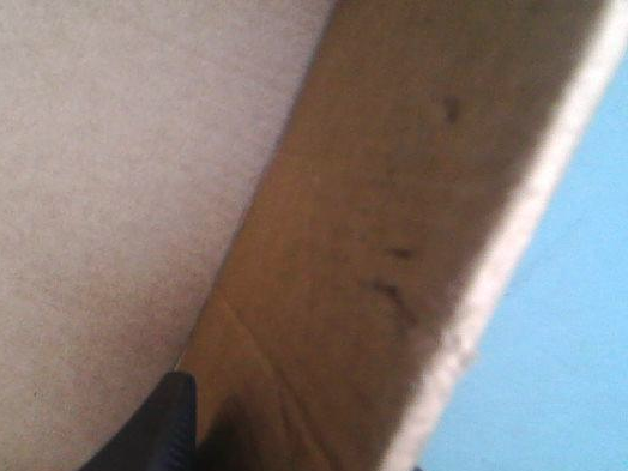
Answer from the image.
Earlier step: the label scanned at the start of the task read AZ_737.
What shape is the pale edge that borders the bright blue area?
It is a long, mostly straight, narrow strip that runs diagonally.
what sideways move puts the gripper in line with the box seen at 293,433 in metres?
0.006 to the right
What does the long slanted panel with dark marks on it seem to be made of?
It seems to be made of cardboard.
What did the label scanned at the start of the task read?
The label read AZ_737.
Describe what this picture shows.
It is a blurry close-up of a brown cardboard panel slanting between a pale, plain surface on the left and a bright blue area on the right, with a dark object at the bottom left.
